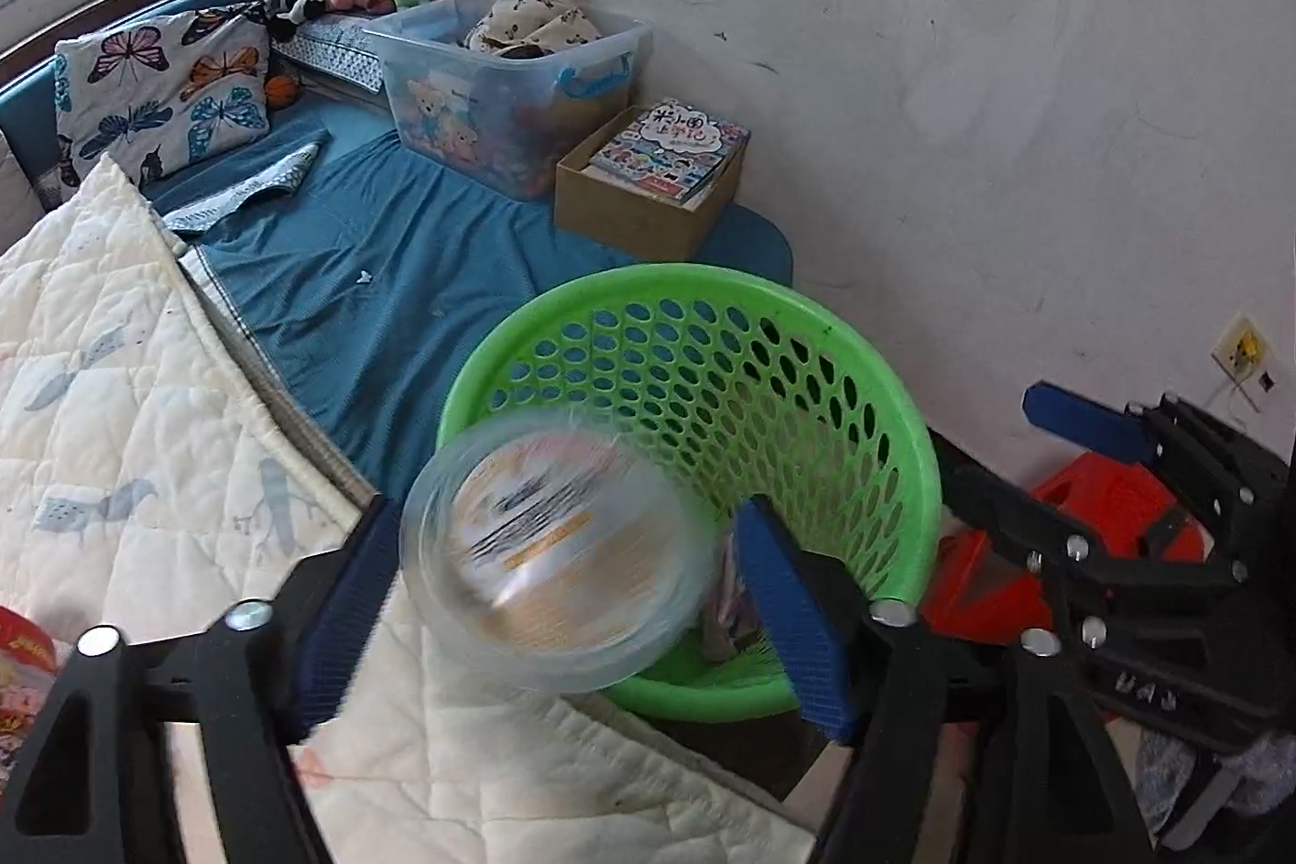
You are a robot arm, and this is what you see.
Q1. For the printed label to reach the green perforated trash basket at (833, 376), which vertical direction in the image does it need to move?
A1. Up.

Q2. Direction check: does moving the printed label to the green perforated trash basket at (833, 376) mean going left or right in the image?
A2. Right.

Q3. Given a maximum jaw aperture of 0.9 inches, is the printed label too wide to be grasped between the jaws? (yes/no)
A3. Yes.

Q4. To get to the green perforated trash basket at (833, 376), which way along the depth axis does the printed label move, closer to the camera or farther from it?
A4. Farther.

